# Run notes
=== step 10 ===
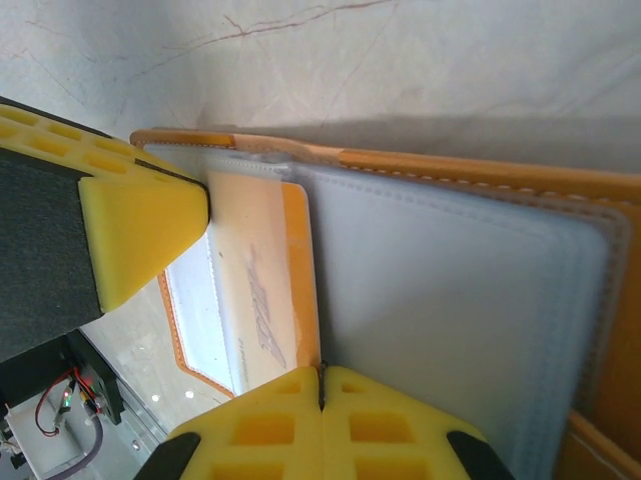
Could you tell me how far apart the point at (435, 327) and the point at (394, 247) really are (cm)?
1.5 centimeters

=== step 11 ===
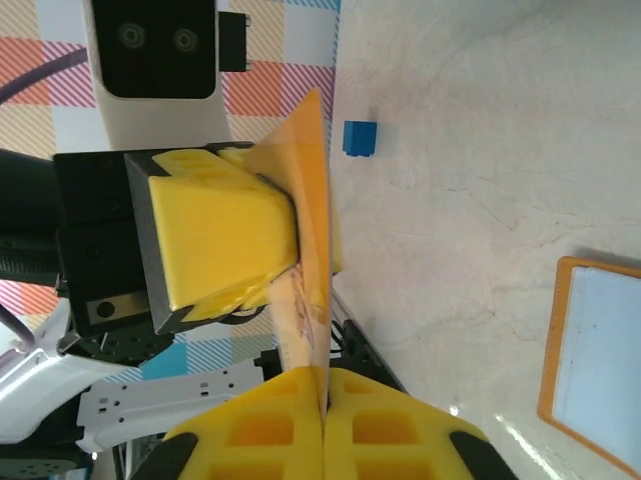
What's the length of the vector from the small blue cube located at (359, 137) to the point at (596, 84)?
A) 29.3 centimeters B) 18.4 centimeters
A

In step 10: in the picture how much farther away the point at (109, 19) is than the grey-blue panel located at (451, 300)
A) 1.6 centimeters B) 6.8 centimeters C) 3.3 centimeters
B

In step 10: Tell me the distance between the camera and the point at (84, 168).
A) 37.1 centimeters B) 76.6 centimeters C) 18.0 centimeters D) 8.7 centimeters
D

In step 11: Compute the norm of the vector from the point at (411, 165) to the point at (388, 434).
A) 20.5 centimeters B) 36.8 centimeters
B

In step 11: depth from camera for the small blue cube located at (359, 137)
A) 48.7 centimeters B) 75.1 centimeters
A

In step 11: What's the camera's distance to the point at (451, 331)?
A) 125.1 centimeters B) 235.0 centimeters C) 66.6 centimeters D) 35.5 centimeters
D

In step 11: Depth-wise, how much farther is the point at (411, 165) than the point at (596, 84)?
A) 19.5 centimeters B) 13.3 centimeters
A

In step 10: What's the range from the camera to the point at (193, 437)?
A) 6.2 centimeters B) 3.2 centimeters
A

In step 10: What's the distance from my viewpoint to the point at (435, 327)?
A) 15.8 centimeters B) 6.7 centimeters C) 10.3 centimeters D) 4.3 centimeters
B

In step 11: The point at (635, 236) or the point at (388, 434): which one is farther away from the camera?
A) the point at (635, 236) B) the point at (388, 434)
A

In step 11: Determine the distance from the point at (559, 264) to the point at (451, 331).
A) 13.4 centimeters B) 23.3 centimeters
A

